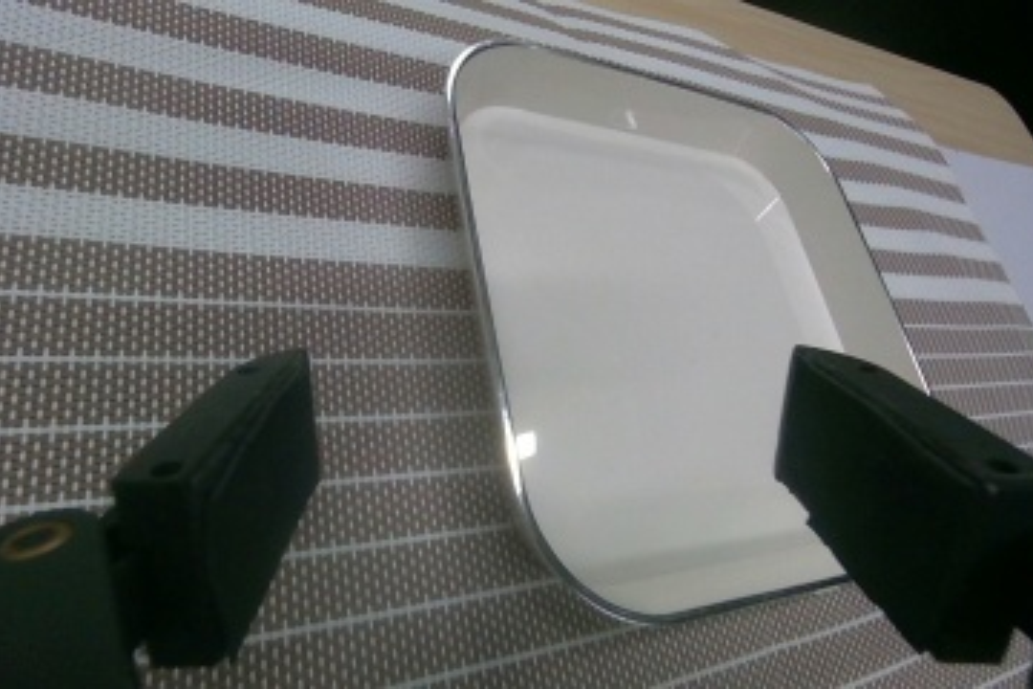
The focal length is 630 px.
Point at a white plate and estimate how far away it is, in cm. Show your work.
Location: (675, 262)
Endpoints: (655, 83), (743, 598)
Size in the image = sqrt((743 - 655)^2 + (598 - 83)^2) = 522 px
Physical size: about 15.5 cm
Distance = focal length * physical size / size in the image = 630 * 15.5 / 522 = 18.7 cm
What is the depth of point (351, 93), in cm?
16.1
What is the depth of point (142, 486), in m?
0.059
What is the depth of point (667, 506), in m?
0.150
